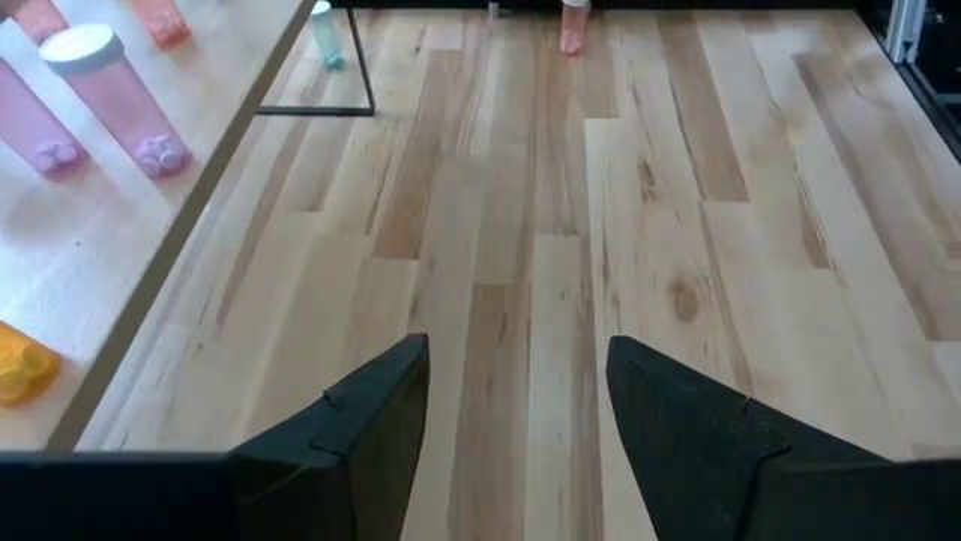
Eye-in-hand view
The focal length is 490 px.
(1) Determine if the end effector, advanced 23 centimeters along its pointing direction, would still be short of the pink bottle near (81,53).
[1] Yes
[2] No
Solution: 2
(2) The pink bottle near (81,53), left of the hand or right of it?
[1] left
[2] right
Solution: 1
(3) In the wrist camera image, does the gripper need to move up or down to point straight at the pink bottle near (81,53)?
[1] down
[2] up
Solution: 2
